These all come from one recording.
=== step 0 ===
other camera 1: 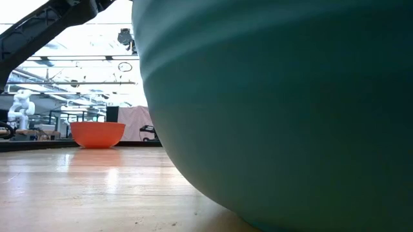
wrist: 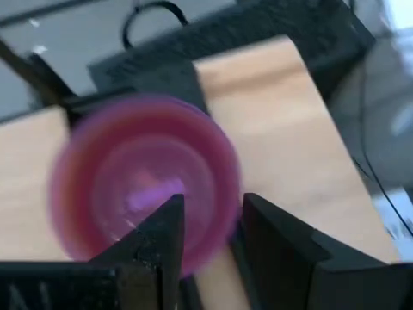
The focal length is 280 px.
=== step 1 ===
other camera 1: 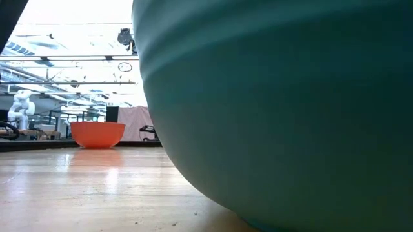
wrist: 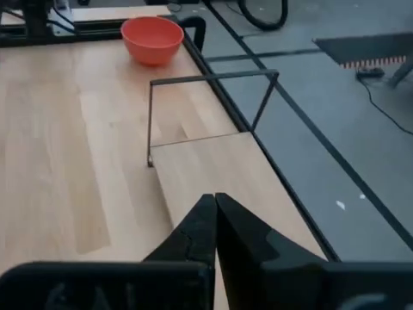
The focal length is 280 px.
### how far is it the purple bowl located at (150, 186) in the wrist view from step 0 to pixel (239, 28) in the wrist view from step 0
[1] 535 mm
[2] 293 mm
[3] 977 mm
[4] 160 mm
[1] 535 mm

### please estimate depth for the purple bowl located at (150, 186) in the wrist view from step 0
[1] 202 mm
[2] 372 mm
[1] 202 mm

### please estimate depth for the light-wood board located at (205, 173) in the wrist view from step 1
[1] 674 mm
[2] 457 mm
[2] 457 mm

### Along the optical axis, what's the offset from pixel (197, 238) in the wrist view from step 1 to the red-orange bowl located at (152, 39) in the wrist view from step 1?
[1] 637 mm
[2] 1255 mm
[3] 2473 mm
[1] 637 mm

